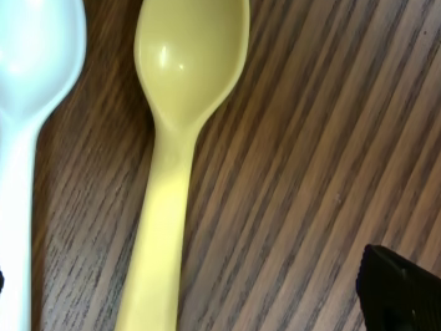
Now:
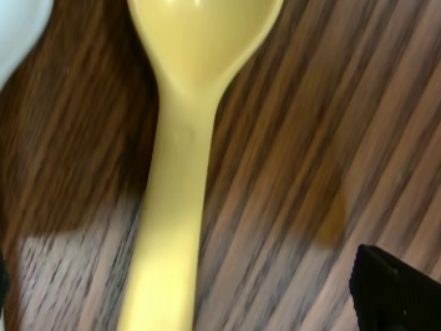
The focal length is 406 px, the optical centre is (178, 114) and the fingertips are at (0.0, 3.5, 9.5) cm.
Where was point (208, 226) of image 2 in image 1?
[191, 233]
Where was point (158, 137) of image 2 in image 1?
[153, 160]
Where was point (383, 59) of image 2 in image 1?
[320, 107]
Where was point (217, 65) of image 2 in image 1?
[196, 109]
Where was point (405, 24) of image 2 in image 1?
[335, 83]
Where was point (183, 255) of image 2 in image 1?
[170, 255]
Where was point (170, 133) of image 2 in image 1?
[161, 157]
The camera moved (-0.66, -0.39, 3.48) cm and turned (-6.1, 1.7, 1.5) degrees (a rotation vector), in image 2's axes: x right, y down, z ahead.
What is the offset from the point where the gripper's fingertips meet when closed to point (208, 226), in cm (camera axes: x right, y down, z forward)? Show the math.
Same point in image 1: (191, 233)
Lens distortion: small
Without the rotation = (191, 233) rotated by (6.1, -1.7, -1.5) degrees = (181, 187)
Shift in y = 187 − 226 = -39 px
Pixels from centre = 187 − 114 = 73 px
Depth = (focal length × move down − pixels from centre × move ahead) ÷ shift = (406 × (-0.39) − 73 × 3.48) ÷ (-39) = (-158.34 − 254.04) ÷ (-39) = -412.38 ÷ (-39) = 10.6 cm
Right of the camera = (x − centre x) × depth ÷ focal length = (208 − 178) × 10.6 ÷ 406 = 0.8 cm
Down from the camera = (y − centre y) × depth ÷ focal length = (226 − 114) × 10.6 ÷ 406 = 2.9 cm
Offset = (right, down, depth) − fingertips = (0.8, 2.9, 10.6) − (0.0, 3.5, 9.5) = (0.8, -0.6, 1.1) cm
Would closing now pinch that exact spot? maybe
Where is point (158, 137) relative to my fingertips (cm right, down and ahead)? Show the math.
Same point in image 1: (153, 160)
Lens distortion: small
Without the rotation = (153, 160) rotated by (6.1, -1.7, -1.5) degrees = (142, 117)
Shift in y = 117 − 137 = -20 px
Pixels from centre = 117 − 114 = 3 px
Depth = (focal length × move down − pixels from centre × move ahead) ÷ shift = (406 × (-0.39) − 3 × 3.48) ÷ (-20) = (-158.34 − 10.44) ÷ (-20) = -168.78 ÷ (-20) = 8.4 cm
Right of the camera = (x − centre x) × depth ÷ focal length = (158 − 178) × 8.4 ÷ 406 = -0.4 cm
Down from the camera = (y − centre y) × depth ÷ focal length = (137 − 114) × 8.4 ÷ 406 = 0.5 cm
Offset = (right, down, depth) − fingertips = (-0.4, 0.5, 8.4) − (0.0, 3.5, 9.5) = (-0.4, -3.0, -1.1) cm
Would closing now pinch that exact spot? no
